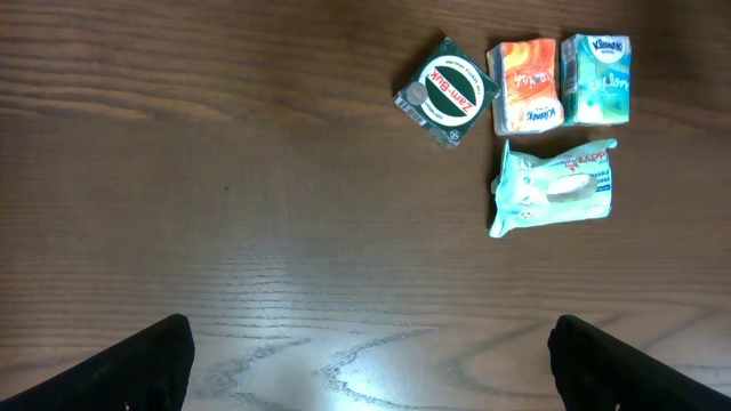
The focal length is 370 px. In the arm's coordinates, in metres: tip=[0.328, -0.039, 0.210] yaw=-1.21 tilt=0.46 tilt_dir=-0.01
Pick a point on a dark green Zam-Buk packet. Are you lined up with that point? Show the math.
Dark green Zam-Buk packet: at (450, 91)
Where the gripper would land: (320, 239)
Offset right in the picture ≈ 0.101 m
Offset up in the picture ≈ 0.121 m
Picture right, in the arm's axes = (cos(yaw), sin(yaw)) = (cos(-1.21), sin(-1.21)) = (0.353, -0.936)
Picture up, in the arm's axes = (-sin(yaw), cos(yaw)) = (0.936, 0.353)
Move = offset right × picture right + offset up × picture up = 0.101 × (0.353, -0.936) + 0.121 × (0.936, 0.353) = (0.149, -0.052) m
New position = tip + move = (0.328, -0.039) + (0.149, -0.052) = (0.477, -0.091) m
Distance to move = √(0.149² + (-0.052)²) = 0.158 m
Lined up (within 0.02 m)? 0.158 ≥ 0.02, so no
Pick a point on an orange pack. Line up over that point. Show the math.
Orange pack: at (521, 62)
Where the gripper would land: (320, 239)
Offset right in the picture ≈ 0.159 m
Offset up in the picture ≈ 0.146 m
Picture right, in the arm's axes = (cos(yaw), sin(yaw)) = (cos(-1.21), sin(-1.21)) = (0.353, -0.936)
Picture up, in the arm's axes = (-sin(yaw), cos(yaw)) = (0.936, 0.353)
Move = offset right × picture right + offset up × picture up = 0.159 × (0.353, -0.936) + 0.146 × (0.936, 0.353) = (0.193, -0.097) m
New position = tip + move = (0.328, -0.039) + (0.193, -0.097) = (0.521, -0.136) m
Distance to move = √(0.193² + (-0.097)²) = 0.216 m
Lined up to begin with (within 0.02 m)? 0.216 ≥ 0.02, so no
